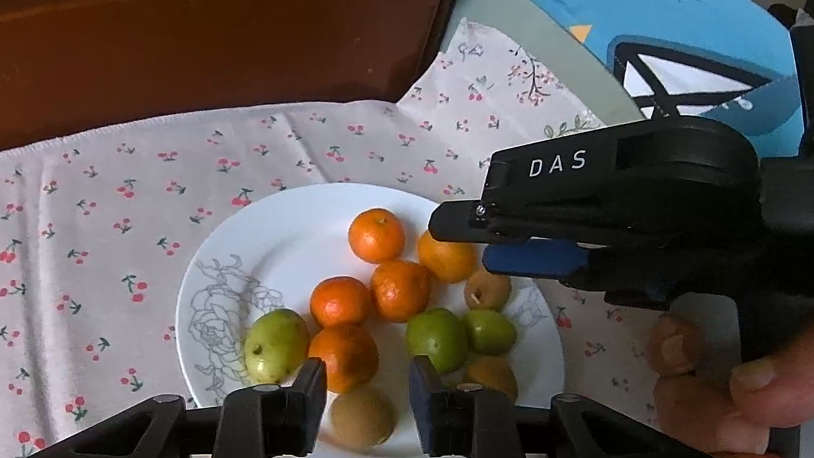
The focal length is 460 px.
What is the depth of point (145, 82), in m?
0.286
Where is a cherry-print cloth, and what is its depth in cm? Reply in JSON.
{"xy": [29, 272], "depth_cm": 20.3}
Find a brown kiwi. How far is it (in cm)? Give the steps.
Position in the image: (487, 291)
Edge pixels: (464, 287), (511, 289)
Apparent span = √((511 - 464)² + (289 - 287)²) = 47 px
Real span ≈ 2.6 cm
Distance = focal length · real span / apparent span = 460 · 2.6 / 47 = 25.4 cm
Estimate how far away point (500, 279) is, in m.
0.245
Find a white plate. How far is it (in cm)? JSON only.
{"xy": [265, 257], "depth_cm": 24.5}
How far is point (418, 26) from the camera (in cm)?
36.3
